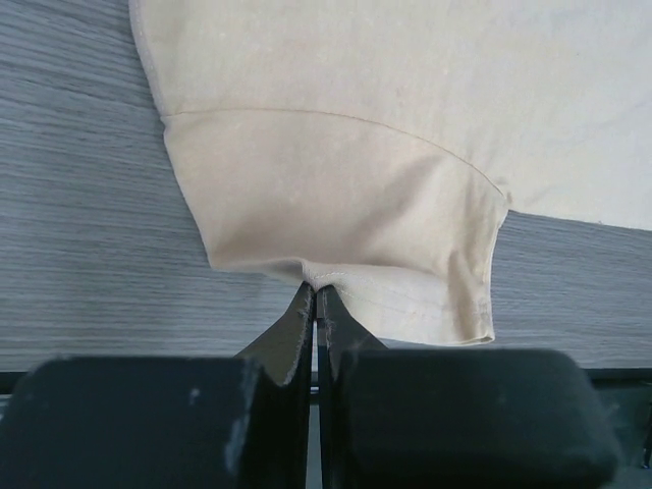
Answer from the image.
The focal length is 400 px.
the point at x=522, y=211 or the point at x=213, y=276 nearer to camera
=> Going with the point at x=213, y=276.
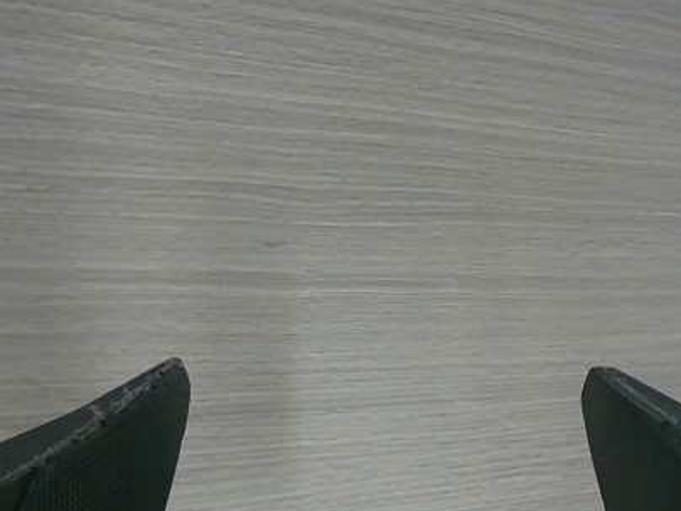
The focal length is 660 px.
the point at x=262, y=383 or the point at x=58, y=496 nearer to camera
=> Going with the point at x=58, y=496.
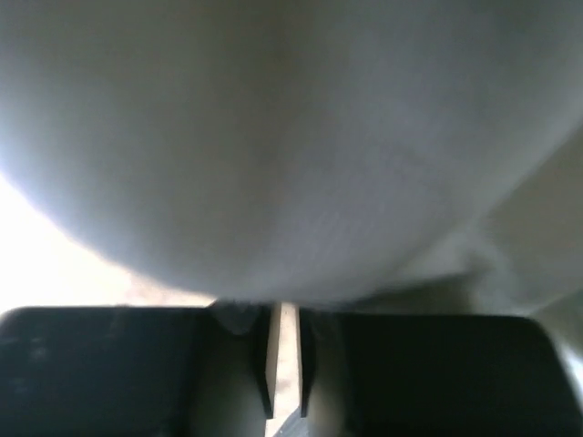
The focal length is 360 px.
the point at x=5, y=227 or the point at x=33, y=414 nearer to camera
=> Going with the point at x=33, y=414.
